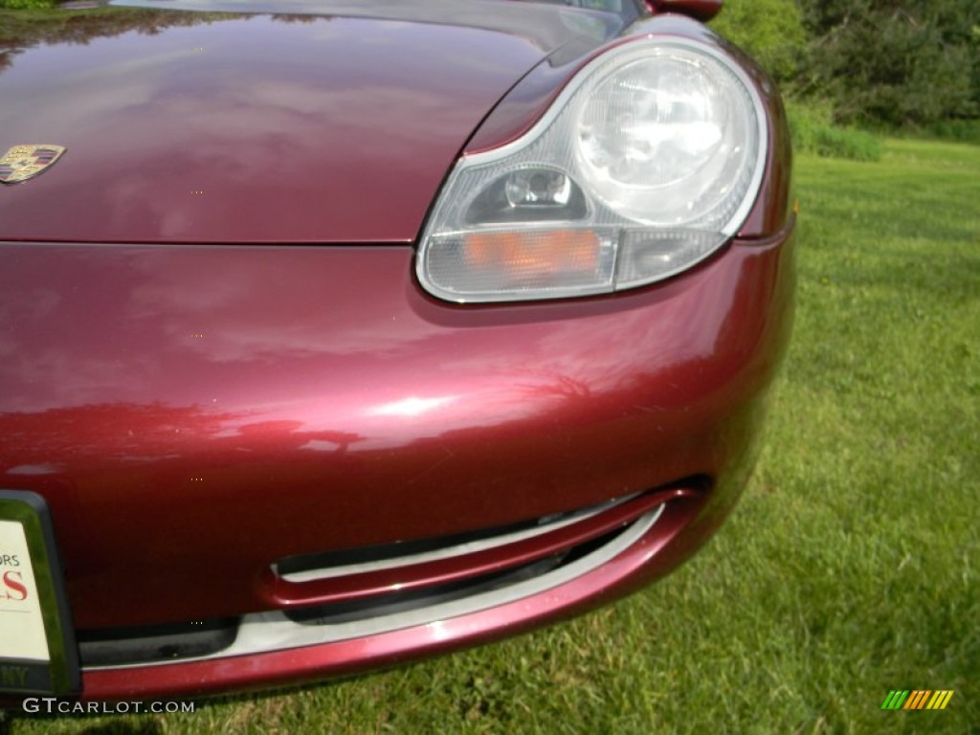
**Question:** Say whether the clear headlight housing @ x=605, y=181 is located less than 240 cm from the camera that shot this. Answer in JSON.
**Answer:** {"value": true}

